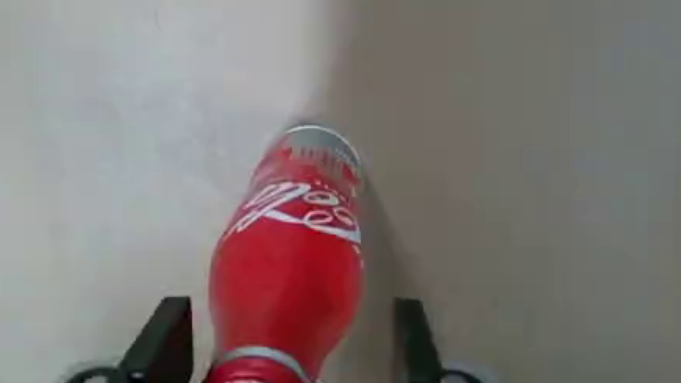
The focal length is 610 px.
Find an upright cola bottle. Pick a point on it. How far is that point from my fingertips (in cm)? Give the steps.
Where the fingertips would meet: pixel (294, 327), depth ≈ 15.6 cm
Upright cola bottle: pixel (289, 244), depth ≈ 18.1 cm
Forward = object depth − fingertip depth = 18.1 − 15.6 = 2.5 cm
Right of the fingertips ≈ -0.3 cm
Down from the fingertips ≈ -1.7 cm
Total distance = √(forward² + right² + down²) = √(2.5² + (-0.3)² + (-1.7)²) = 3.0 cm
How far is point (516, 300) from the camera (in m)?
0.32
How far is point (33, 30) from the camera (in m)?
0.30
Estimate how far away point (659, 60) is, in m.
0.28
